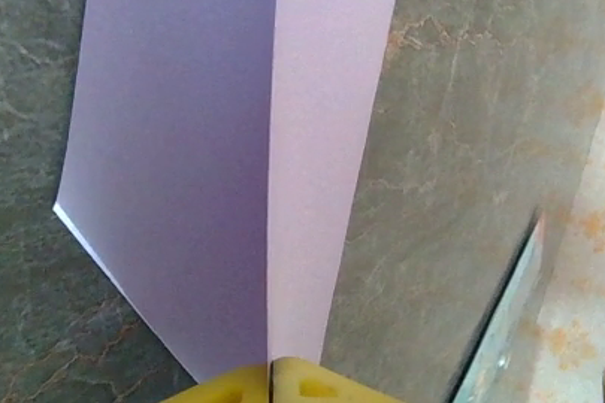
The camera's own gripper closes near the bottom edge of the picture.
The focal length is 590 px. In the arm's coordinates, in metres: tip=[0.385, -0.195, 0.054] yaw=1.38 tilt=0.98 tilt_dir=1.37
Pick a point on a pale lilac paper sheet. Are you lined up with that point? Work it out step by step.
Pale lilac paper sheet: pixel (188, 32)
Spot straight below the gripper: (116, 303)
Error right in the image ~ 0.018 m
Error up in the image ~ 0.049 m
Image right, in the arm's axes = (cos(yaw), sin(yaw)) = (cos(1.38), sin(1.38)) = (0.190, 0.982)
Image up, in the arm's axes = (-sin(yaw), cos(yaw)) = (-0.982, 0.190)
Move = error right * image right + error up * image up = 0.018 * (0.190, 0.982) + 0.049 * (-0.982, 0.190) = (-0.045, 0.027) m
Goal = tip + move = (0.385, -0.195) + (-0.045, 0.027) = (0.340, -0.168) m
Distance to move = sqrt((-0.045)**2 + 0.027**2) = 0.052 m
Lined up (within 0.02 m)? 0.052 >= 0.02, so no
